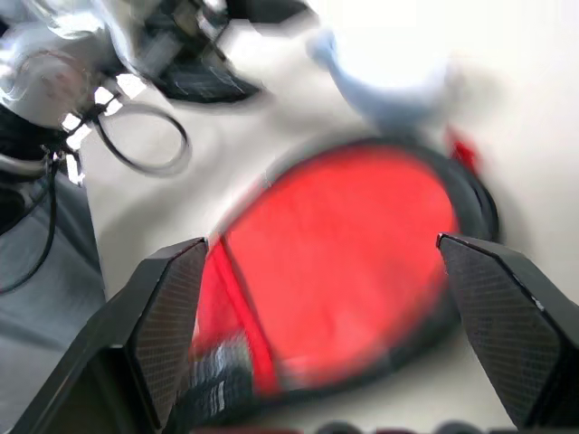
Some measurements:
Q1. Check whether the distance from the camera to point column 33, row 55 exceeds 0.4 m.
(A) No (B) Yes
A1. A

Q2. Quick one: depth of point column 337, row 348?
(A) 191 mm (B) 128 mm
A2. A

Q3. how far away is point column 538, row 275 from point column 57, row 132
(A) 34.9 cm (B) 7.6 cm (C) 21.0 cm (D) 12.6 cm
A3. A

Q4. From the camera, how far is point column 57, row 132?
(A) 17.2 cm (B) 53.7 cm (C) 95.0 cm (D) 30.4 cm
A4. D

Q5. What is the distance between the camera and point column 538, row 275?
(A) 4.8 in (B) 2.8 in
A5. B

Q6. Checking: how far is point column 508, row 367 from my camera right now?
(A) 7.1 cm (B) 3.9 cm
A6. A

